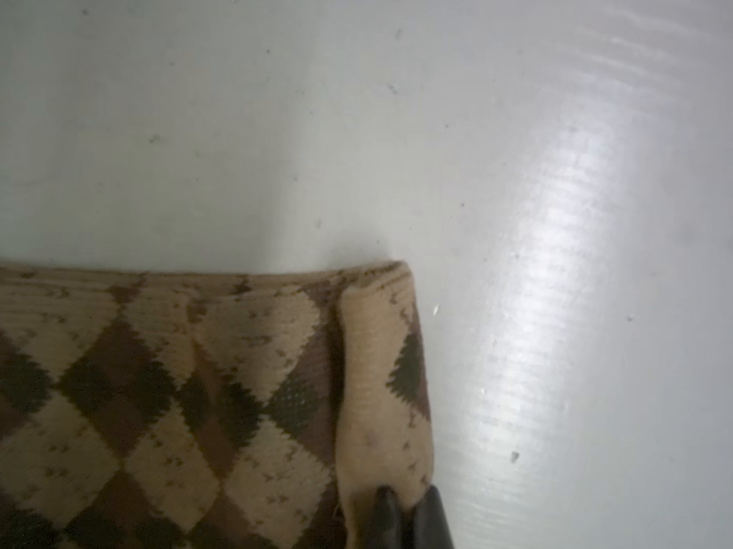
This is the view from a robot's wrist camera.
The approach-axis offset between the TCP and the tan argyle sock is 12 millimetres.
To line the gripper up with the tan argyle sock, it should move 68 millimetres to the left and 16 millimetres up.
